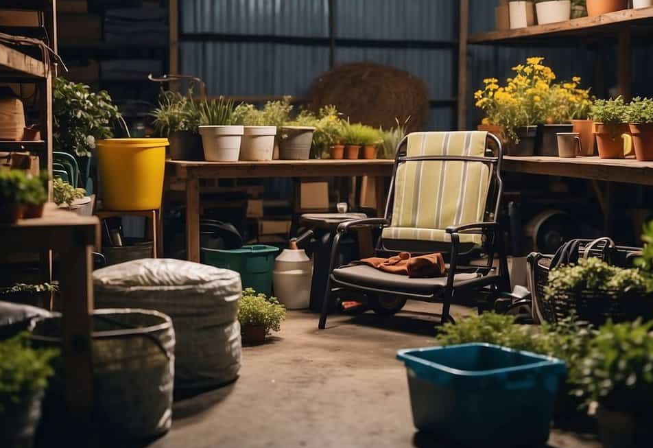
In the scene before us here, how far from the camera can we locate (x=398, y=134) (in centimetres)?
678

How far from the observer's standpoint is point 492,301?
514cm

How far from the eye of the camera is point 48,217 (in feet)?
10.9

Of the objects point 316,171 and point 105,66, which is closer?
point 316,171

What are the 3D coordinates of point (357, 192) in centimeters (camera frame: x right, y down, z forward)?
(28, -29, 822)

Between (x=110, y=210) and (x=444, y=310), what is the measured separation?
2218mm

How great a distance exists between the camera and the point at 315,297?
5811mm

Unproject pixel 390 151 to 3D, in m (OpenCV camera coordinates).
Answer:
(0.48, -0.54, 6.68)

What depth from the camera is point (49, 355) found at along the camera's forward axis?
2.85 metres

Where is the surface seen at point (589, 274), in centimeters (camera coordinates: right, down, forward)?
(109, 21, 371)

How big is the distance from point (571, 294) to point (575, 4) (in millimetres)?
4387

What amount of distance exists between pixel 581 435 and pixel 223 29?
21.3 feet

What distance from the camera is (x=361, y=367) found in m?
4.36

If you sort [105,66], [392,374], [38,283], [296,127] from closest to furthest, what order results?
[392,374] < [38,283] < [296,127] < [105,66]

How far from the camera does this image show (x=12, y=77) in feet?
15.8

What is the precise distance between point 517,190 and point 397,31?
2.51m

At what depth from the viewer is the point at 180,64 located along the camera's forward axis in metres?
8.78

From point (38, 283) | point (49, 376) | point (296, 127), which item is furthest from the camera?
point (296, 127)

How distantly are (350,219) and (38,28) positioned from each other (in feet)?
7.13

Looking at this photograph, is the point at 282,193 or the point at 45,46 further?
the point at 282,193

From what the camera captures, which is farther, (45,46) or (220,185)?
(220,185)

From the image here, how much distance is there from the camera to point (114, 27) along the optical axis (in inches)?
325

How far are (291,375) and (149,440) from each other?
103 centimetres
